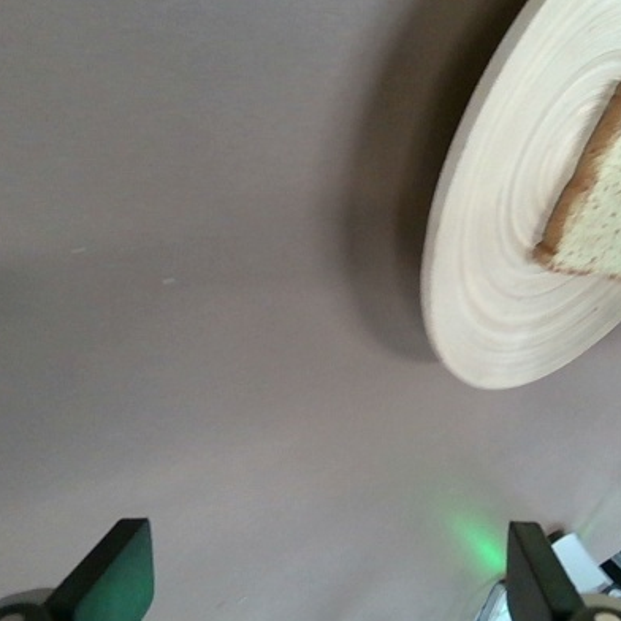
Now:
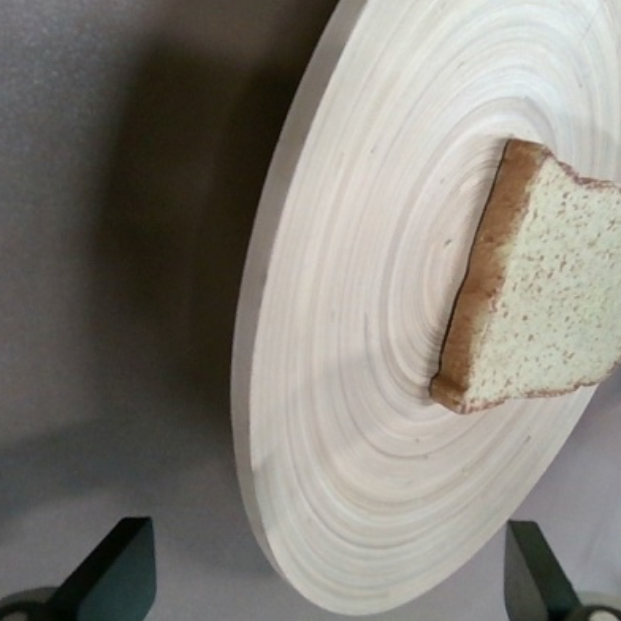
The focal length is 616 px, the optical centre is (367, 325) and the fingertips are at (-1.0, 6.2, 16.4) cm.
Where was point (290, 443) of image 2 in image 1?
[448, 251]
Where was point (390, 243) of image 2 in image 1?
[524, 142]
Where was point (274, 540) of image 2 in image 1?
[432, 301]
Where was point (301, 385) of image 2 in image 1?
[460, 220]
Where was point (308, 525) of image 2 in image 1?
[446, 307]
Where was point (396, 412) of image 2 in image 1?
[507, 261]
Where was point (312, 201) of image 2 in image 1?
[491, 108]
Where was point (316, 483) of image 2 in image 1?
[454, 286]
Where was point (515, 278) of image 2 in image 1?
[607, 182]
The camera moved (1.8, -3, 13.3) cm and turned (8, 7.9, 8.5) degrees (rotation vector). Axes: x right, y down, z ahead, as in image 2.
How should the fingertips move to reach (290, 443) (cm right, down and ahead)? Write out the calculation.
In image 1: (448, 251)
Lens distortion: small
Corrected for the turn = (448, 251) rotated by (-8, -7.9, -8.5) degrees = (357, 333)
Shift in y = 333 − 443 = -110 px
Pixels from centre = 333 − 325 = 8 px
Depth = (focal length × move down − pixels from centre × move ahead) / shift = (616 × (-3) − 8 × 13.3) / (-110) = (-1848 − 106.4) / (-110) = -1954.4 / (-110) = 17.8 cm
Right of the camera = (x − centre x) × depth / focal length = (290 − 367) × 17.8 / 616 = -2.2 cm
Down from the camera = (y − centre y) × depth / focal length = (443 − 325) × 17.8 / 616 = 3.4 cm
Offset = (right, down, depth) − fingertips = (-2.2, 3.4, 17.8) − (-1.0, 6.2, 16.4) = (-1.2, -2.8, 1.4) cm
Between the fingers? no
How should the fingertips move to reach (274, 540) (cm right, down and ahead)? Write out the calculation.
In image 1: (432, 301)
Lens distortion: small
Corrected for the turn = (432, 301) rotated by (-8, -7.9, -8.5) degrees = (349, 384)
Shift in y = 384 − 540 = -156 px
Pixels from centre = 384 − 325 = 59 px
Depth = (focal length × move down − pixels from centre × move ahead) / shift = (616 × (-3) − 59 × 13.3) / (-156) = (-1848 − 784.7) / (-156) = -2632.7 / (-156) = 16.9 cm
Right of the camera = (x − centre x) × depth / focal length = (274 − 367) × 16.9 / 616 = -2.6 cm
Down from the camera = (y − centre y) × depth / focal length = (540 − 325) × 16.9 / 616 = 5.9 cm
Offset = (right, down, depth) − fingertips = (-2.6, 5.9, 16.9) − (-1.0, 6.2, 16.4) = (-1.6, -0.3, 0.5) cm
Between the fingers? yes
